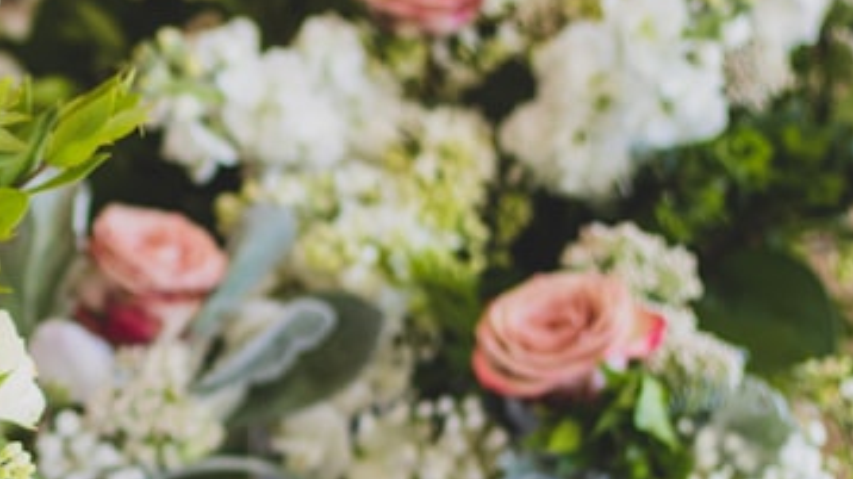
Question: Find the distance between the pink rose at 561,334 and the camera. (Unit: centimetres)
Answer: The z-distance from the camera to the pink rose at 561,334 is 141.8 centimetres.

